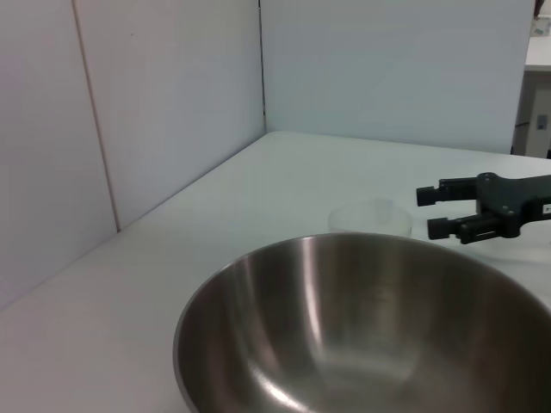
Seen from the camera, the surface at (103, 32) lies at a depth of 53.4 centimetres.
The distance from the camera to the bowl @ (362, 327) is 40.8 centimetres.
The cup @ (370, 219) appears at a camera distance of 60.7 centimetres.
